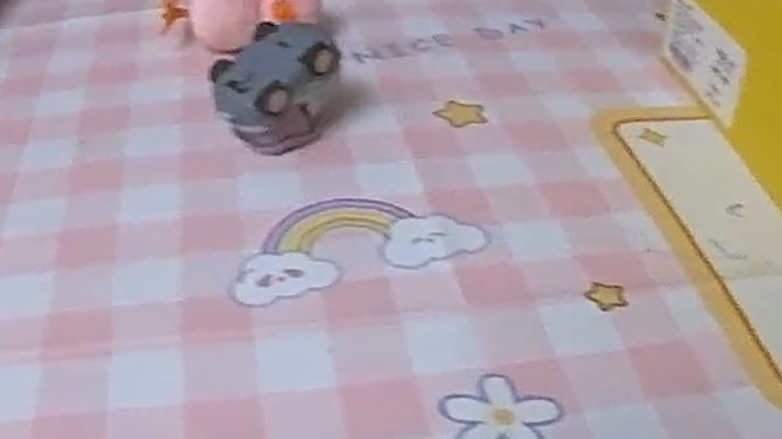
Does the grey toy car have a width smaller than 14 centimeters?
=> Yes.
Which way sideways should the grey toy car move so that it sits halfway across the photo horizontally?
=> Right.
